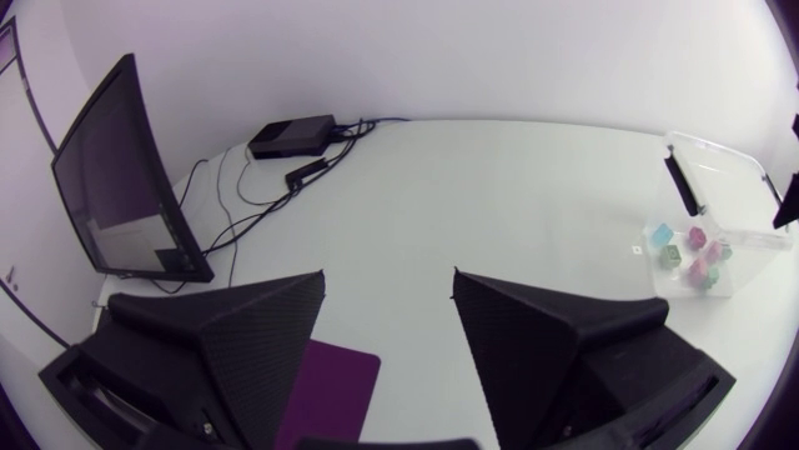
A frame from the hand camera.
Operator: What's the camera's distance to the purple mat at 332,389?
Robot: Around 29 cm
